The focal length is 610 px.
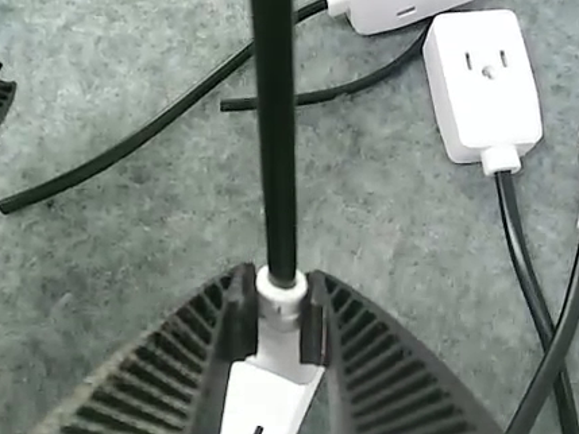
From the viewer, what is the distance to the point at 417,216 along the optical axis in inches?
8.55

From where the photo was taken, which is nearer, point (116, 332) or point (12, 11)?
point (116, 332)

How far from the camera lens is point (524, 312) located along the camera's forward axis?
204 millimetres

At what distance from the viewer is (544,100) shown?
227 millimetres

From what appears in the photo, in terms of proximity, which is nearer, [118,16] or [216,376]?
[216,376]

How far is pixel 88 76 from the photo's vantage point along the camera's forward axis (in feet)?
0.758

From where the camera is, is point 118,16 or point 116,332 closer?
point 116,332

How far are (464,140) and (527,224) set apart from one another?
0.133ft

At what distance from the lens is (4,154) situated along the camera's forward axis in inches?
8.73

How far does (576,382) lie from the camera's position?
0.633 ft

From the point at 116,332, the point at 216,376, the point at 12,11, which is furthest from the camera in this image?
the point at 12,11

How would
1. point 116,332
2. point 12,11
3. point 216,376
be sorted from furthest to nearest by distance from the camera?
point 12,11
point 116,332
point 216,376

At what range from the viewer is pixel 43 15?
238 mm

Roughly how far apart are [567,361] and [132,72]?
0.596 ft

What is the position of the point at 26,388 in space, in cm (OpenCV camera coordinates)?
(-7.8, 5.1, 18.8)

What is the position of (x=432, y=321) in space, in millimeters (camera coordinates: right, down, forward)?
(47, 34, 203)

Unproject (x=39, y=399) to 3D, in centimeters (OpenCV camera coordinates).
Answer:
(-7.4, 5.4, 18.7)

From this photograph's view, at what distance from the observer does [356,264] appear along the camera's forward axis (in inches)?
8.23

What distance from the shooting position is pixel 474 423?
88mm

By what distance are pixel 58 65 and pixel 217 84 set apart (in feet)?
0.202

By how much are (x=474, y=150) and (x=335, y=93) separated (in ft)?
0.177

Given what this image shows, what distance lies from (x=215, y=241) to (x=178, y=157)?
0.120 ft

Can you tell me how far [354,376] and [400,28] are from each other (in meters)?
0.165
